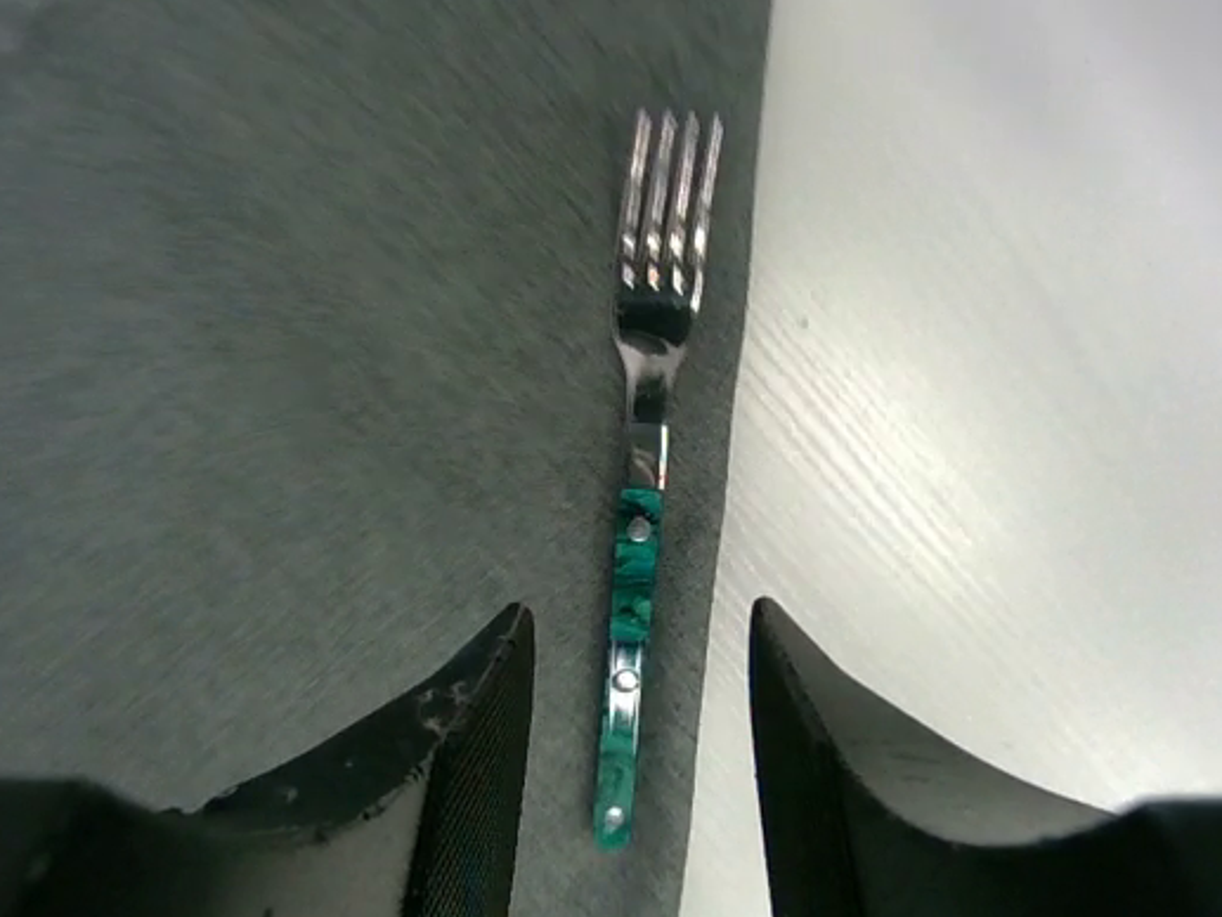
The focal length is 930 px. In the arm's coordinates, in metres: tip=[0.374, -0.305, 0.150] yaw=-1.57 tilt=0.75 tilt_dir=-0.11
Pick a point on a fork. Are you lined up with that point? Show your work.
Fork: pixel (644, 514)
Spot straight below the gripper: (596, 503)
Error right in the picture ≈ 0.013 m
Error up in the picture ≈ -0.002 m
Picture right, in the arm's axes = (cos(yaw), sin(yaw)) = (cos(-1.57), sin(-1.57)) = (0.001, -1.000)
Picture up, in the arm's axes = (-sin(yaw), cos(yaw)) = (1.000, 0.001)
Move = error right × picture right + error up × picture up = 0.013 × (0.001, -1.000) + (-0.002) × (1.000, 0.001) = (-0.002, -0.013) m
New position = tip + move = (0.374, -0.305) + (-0.002, -0.013) = (0.372, -0.318) m
Length of the move = √((-0.002)² + (-0.013)²) = 0.013 m
Lined up (within 0.02 m)? 0.013 < 0.02, so yes
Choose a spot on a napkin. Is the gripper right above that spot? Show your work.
Napkin: pixel (230, 348)
Spot straight below the gripper: (596, 503)
Error right in the picture ≈ -0.100 m
Error up in the picture ≈ 0.045 m
Picture right, in the arm's axes = (cos(yaw), sin(yaw)) = (cos(-1.57), sin(-1.57)) = (0.001, -1.000)
Picture up, in the arm's axes = (-sin(yaw), cos(yaw)) = (1.000, 0.001)
Move = error right × picture right + error up × picture up = -0.100 × (0.001, -1.000) + 0.045 × (1.000, 0.001) = (0.045, 0.100) m
New position = tip + move = (0.374, -0.305) + (0.045, 0.100) = (0.419, -0.205) m
Length of the move = √(0.045² + 0.100²) = 0.110 m
Lined up (within 0.02 m)? 0.110 ≥ 0.02, so no
